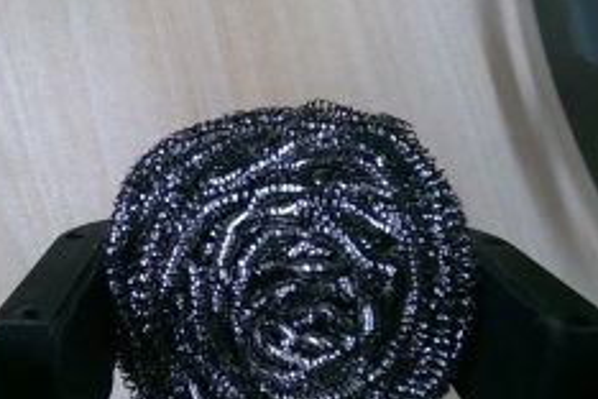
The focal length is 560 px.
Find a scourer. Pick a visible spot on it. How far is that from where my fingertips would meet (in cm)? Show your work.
Where the fingertips would meet: at (265, 249), depth ~ 11.2 cm
Scourer: at (292, 257), depth ~ 6.5 cm
Forward = object depth - fingertip depth = 6.5 - 11.2 = -4.7 cm
Right of the fingertips ~ -0.1 cm
Down from the fingertips ~ -0.2 cm
Total distance = sqrt(forward**2 + right**2 + down**2) = sqrt((-4.7)**2 + (-0.1)**2 + (-0.2)**2) = 4.7 cm
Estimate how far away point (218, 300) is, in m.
0.07
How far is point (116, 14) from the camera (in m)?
0.17
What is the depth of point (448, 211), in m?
0.07
